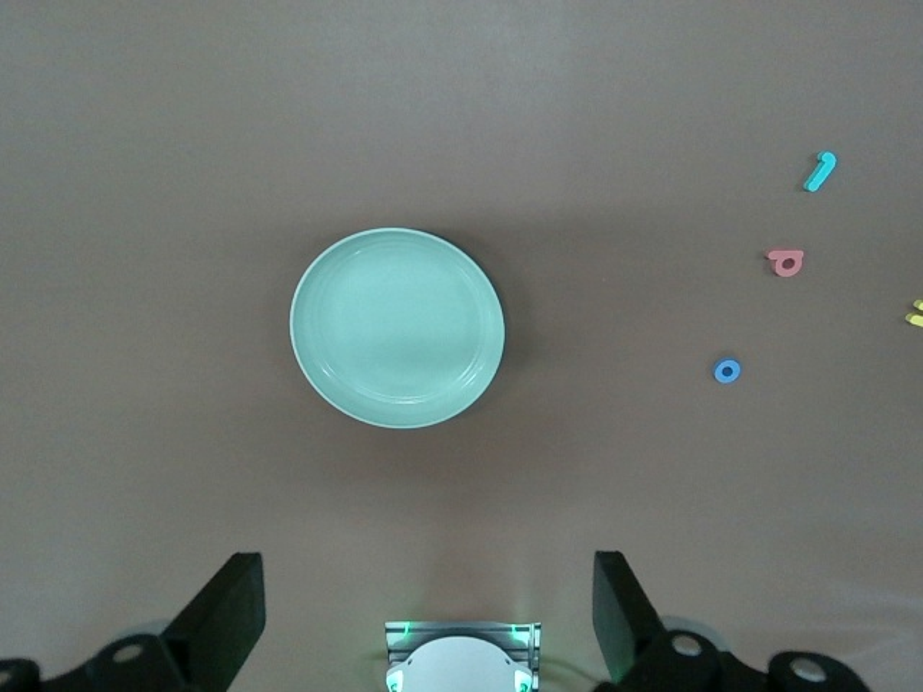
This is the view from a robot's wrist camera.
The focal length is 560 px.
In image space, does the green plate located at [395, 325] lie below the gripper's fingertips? No.
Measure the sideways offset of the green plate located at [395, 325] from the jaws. It's 0.058m to the left.
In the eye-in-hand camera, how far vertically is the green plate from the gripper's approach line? The green plate is 0.055m up.
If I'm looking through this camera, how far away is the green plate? It's 0.538m away.
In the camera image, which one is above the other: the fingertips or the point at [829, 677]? The fingertips appear above the point at [829, 677] in the camera image.
